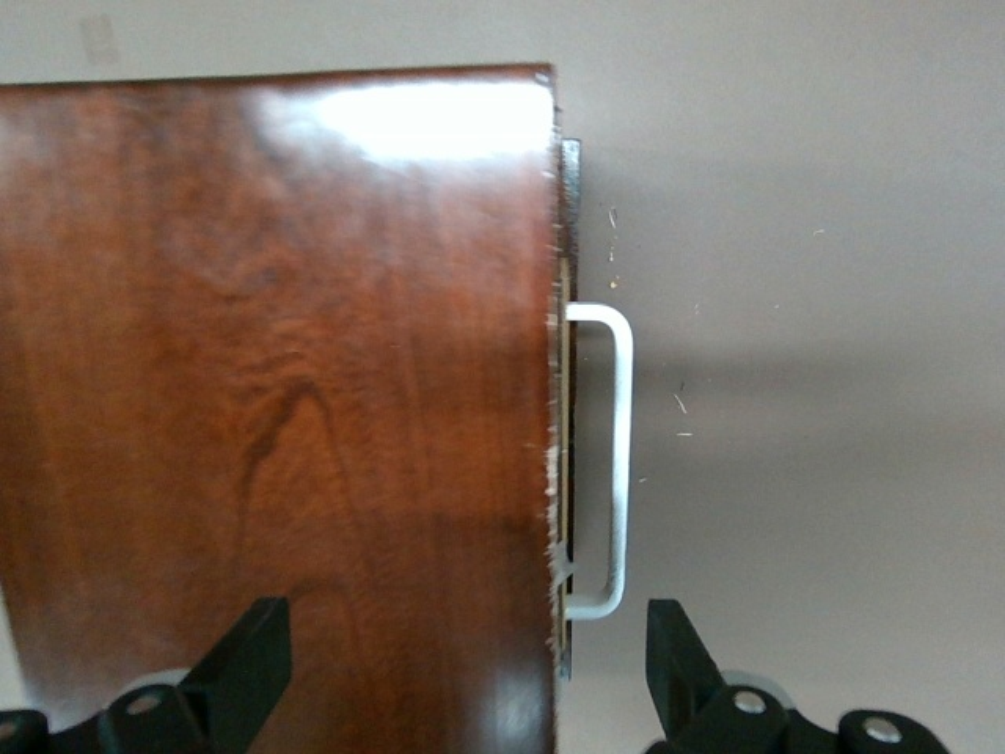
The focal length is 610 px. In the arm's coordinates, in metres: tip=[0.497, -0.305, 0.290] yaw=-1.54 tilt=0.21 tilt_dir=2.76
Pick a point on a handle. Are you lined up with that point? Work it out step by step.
Handle: pixel (581, 605)
Where the gripper would land: (499, 477)
Error right in the picture ≈ 0.036 m
Error up in the picture ≈ -0.100 m
Picture right, in the arm's axes = (cos(yaw), sin(yaw)) = (cos(-1.54), sin(-1.54)) = (0.031, -1.000)
Picture up, in the arm's axes = (-sin(yaw), cos(yaw)) = (1.000, 0.031)
Move = error right × picture right + error up × picture up = 0.036 × (0.031, -1.000) + (-0.100) × (1.000, 0.031) = (-0.099, -0.039) m
Goal = tip + move = (0.497, -0.305) + (-0.099, -0.039) = (0.398, -0.344) m
Distance to move = √((-0.099)² + (-0.039)²) = 0.106 m
Lined up (within 0.02 m)? 0.106 ≥ 0.02, so no
